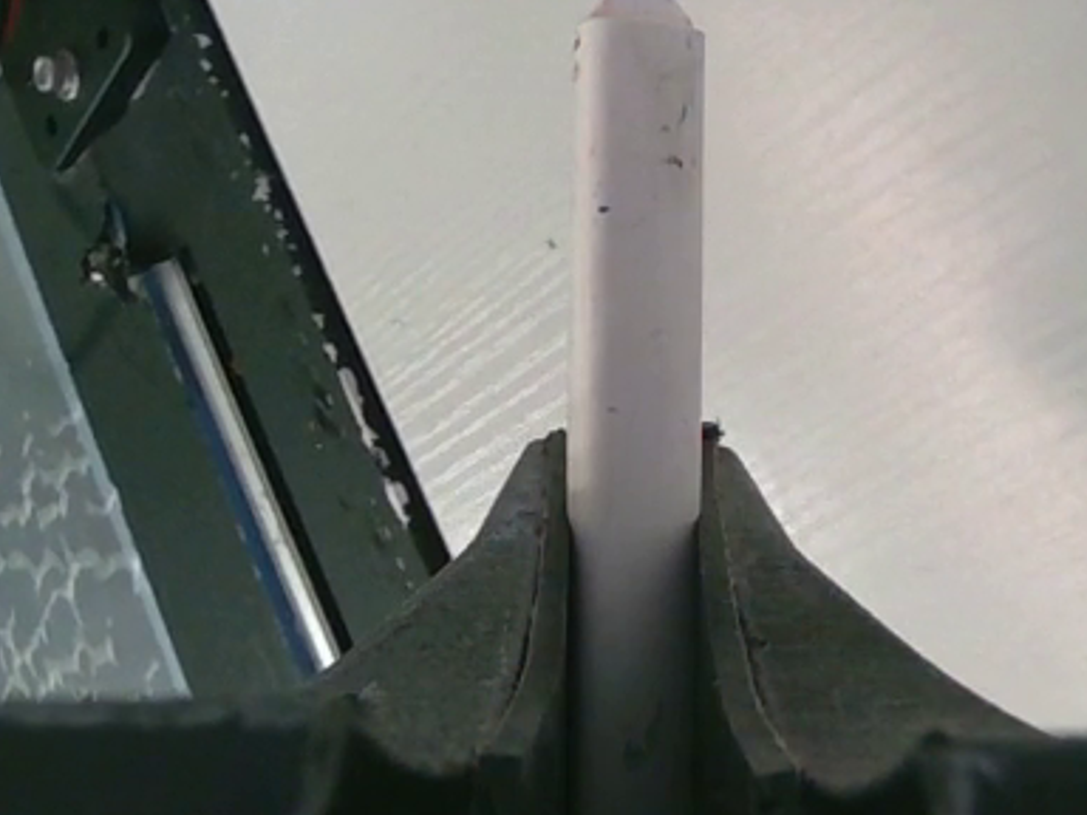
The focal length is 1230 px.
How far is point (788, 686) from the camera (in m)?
0.078
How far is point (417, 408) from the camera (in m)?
0.269
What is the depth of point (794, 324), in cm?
20.4
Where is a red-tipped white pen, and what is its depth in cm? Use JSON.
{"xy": [638, 41], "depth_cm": 10.8}
